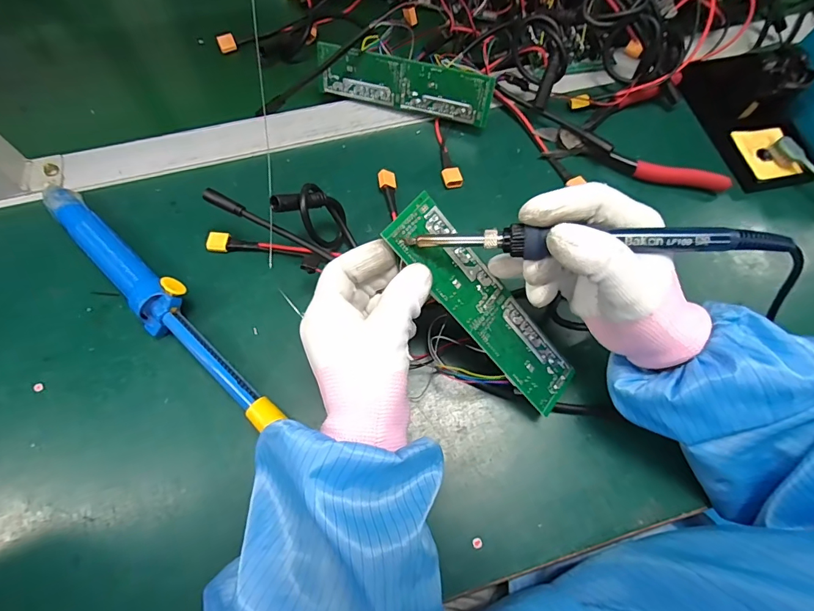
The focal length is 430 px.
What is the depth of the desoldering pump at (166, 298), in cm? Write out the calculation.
Opposite edges: (64, 188), (263, 431)
True size ≈ 24.7 cm
Apparent size = √((263 - 64)² + (431 - 188)²) = 314 px
Distance = focal length · true size / apparent size = 430 · 24.7 / 314 = 33.8 cm
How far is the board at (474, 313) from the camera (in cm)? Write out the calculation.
Opposite edges: (401, 212), (559, 399)
True size ≈ 16.7 cm
Apparent size = √((559 - 401)² + (399 - 212)²) = 245 px
Distance = focal length · true size / apparent size = 430 · 16.7 / 245 = 29.3 cm
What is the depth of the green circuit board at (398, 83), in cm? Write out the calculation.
Opposite edges: (323, 72), (489, 108)
True size ≈ 16.4 cm
Apparent size = √((489 - 323)² + (108 - 72)²) = 170 px
Distance = focal length · true size / apparent size = 430 · 16.4 / 170 = 41.5 cm
